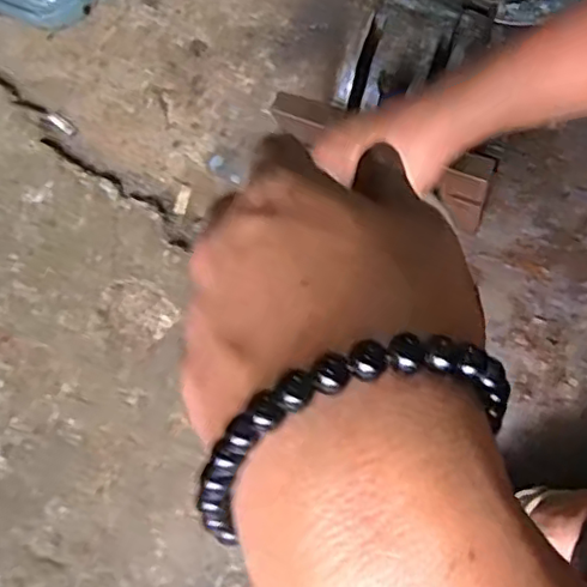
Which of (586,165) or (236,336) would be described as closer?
(236,336)

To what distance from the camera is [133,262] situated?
73.4 cm

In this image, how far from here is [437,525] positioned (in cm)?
11.8

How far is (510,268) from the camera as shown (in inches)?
26.73

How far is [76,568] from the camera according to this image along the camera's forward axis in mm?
692

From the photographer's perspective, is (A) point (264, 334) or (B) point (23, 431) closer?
(A) point (264, 334)

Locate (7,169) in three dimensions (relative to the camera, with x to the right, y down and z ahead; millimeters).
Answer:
(-319, -144, 786)

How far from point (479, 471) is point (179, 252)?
2.063 feet

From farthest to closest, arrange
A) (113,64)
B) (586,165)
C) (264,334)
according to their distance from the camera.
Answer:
(113,64)
(586,165)
(264,334)

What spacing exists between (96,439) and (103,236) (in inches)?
7.93

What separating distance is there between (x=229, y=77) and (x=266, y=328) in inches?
27.20

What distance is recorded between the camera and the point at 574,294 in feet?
2.186

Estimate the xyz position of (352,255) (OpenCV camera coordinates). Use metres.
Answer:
(0.014, -0.009, 0.153)

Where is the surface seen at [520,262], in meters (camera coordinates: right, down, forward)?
(0.236, -0.031, 0.680)

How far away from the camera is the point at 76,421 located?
0.713 metres

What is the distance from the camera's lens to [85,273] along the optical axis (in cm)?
74.1

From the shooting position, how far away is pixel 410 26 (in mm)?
517

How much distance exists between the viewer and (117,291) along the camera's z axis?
732mm

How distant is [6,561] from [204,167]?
1.347 ft

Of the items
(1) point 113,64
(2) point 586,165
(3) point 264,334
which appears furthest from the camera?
(1) point 113,64

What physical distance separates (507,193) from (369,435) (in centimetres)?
62.4

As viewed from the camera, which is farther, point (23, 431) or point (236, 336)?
point (23, 431)

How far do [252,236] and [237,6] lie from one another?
719mm
